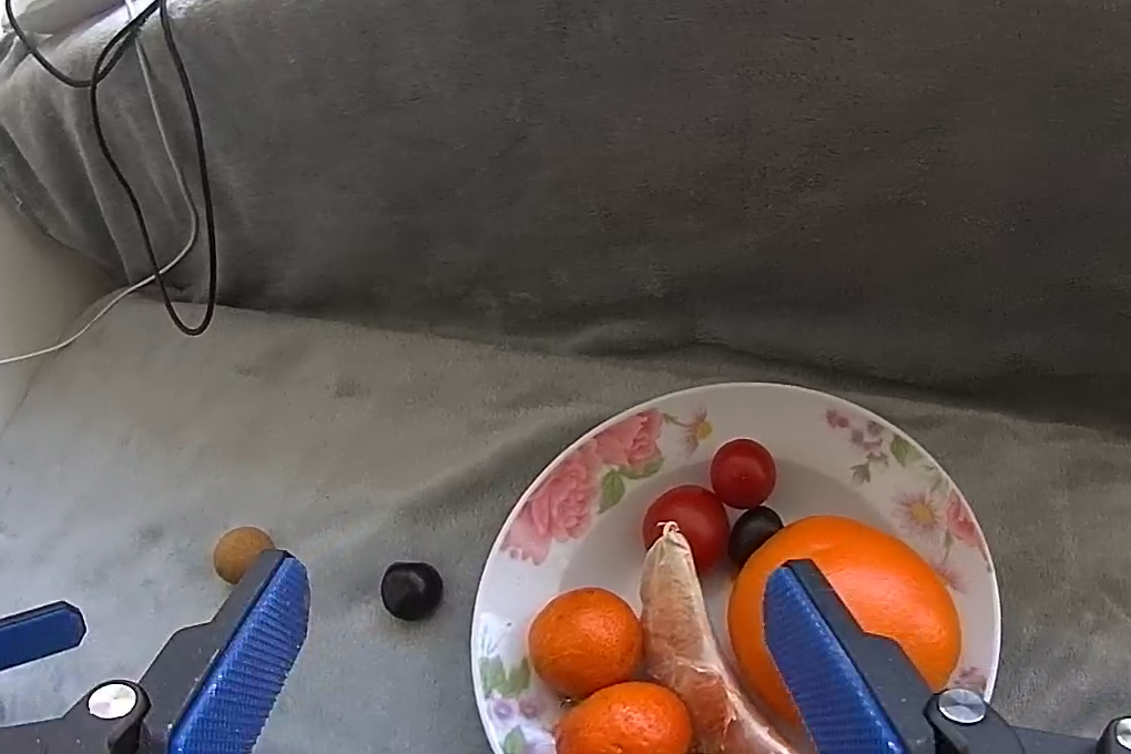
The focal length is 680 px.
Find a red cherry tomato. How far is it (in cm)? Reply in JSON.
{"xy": [745, 475], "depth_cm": 22.9}
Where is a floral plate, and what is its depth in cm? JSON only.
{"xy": [844, 459], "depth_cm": 23.3}
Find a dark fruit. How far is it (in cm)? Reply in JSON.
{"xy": [413, 590], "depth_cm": 25.4}
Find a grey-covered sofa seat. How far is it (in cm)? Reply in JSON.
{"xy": [985, 150], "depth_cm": 17.5}
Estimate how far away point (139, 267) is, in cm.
44.1
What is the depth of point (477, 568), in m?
0.269
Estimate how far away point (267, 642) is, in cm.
9.4
